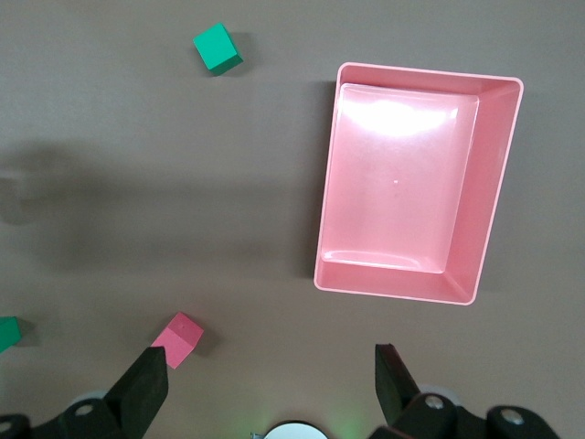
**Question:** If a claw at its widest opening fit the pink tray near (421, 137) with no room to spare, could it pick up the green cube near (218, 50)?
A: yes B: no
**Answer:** A: yes

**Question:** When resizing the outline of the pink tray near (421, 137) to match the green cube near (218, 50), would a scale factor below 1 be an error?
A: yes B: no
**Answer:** B: no

